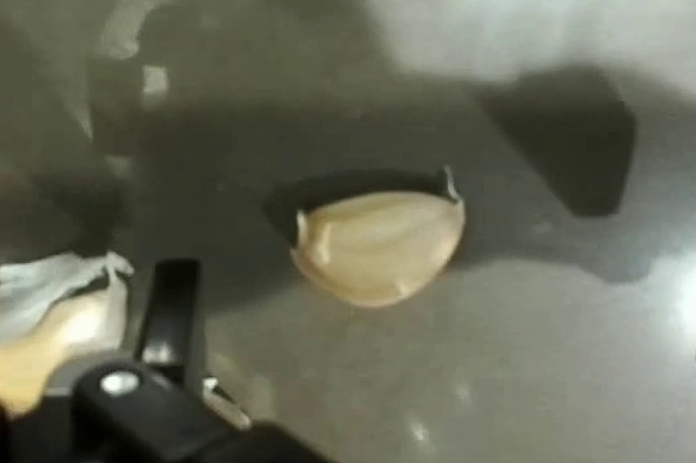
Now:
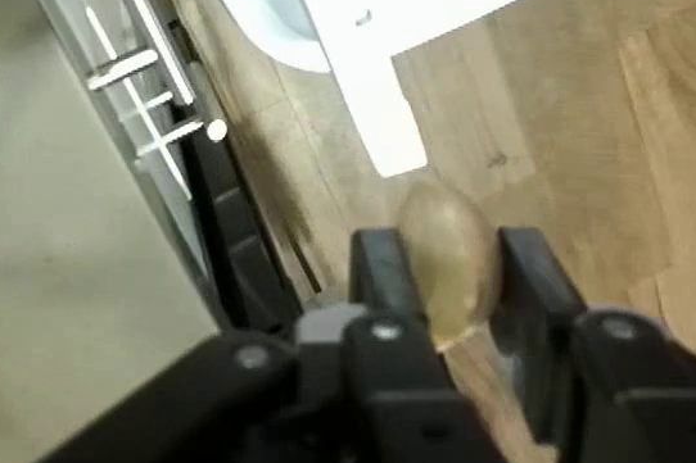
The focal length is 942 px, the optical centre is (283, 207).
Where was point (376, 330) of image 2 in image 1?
on the gripper
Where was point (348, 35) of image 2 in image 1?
out of view
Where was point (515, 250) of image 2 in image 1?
on the gripper
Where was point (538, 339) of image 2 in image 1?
on the gripper
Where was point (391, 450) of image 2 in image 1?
on the gripper
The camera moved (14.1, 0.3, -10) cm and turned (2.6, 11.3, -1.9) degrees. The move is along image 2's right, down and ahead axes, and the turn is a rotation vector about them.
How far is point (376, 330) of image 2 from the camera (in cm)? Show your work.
Same point in image 1: it moves with the camera, so can't triangulate
Depth ≈ 12.8 cm
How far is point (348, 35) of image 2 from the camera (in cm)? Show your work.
Same point in image 1: out of view, so can't triangulate
Depth ≈ 38.4 cm
